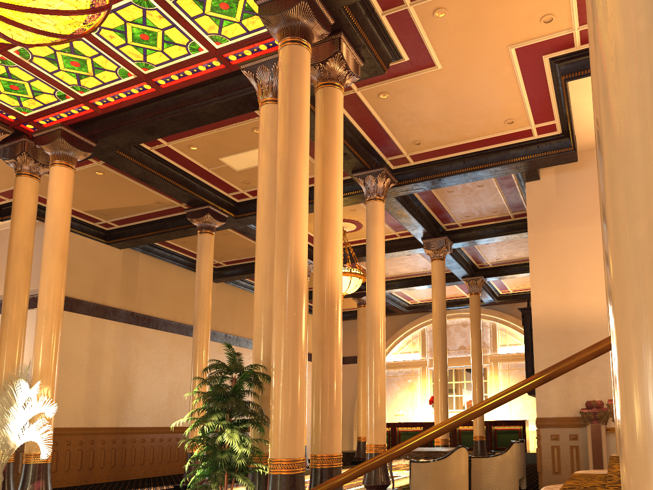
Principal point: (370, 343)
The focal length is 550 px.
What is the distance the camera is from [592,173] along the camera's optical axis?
34.0ft

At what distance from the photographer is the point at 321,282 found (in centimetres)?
640

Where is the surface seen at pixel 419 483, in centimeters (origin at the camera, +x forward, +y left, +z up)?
(853, -79, -215)

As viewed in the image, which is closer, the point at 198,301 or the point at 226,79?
the point at 226,79

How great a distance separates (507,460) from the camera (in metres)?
9.59

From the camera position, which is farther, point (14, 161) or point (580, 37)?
point (14, 161)

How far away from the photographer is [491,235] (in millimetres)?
13953

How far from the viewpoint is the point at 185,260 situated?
16.1 m

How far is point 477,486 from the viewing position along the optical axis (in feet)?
31.2

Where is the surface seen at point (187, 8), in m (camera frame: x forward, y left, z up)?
(6.62, 2.23, 4.00)

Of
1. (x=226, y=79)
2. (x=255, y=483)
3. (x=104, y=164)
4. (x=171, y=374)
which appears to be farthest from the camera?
(x=171, y=374)

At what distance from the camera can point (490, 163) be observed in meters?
10.2

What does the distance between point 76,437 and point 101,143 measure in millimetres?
7024

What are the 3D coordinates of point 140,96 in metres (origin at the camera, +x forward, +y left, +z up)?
(8.31, 3.49, 3.70)

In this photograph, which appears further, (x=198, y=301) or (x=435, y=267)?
(x=435, y=267)

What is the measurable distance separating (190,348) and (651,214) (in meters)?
16.9

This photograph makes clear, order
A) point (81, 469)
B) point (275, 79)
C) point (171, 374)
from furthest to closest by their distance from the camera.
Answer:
point (171, 374), point (81, 469), point (275, 79)

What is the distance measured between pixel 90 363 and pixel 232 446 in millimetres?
9459

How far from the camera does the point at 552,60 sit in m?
7.64

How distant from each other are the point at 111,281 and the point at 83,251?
103 cm

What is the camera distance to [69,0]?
6.02 metres

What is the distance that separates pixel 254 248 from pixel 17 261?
719cm

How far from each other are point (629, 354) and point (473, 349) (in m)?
16.9
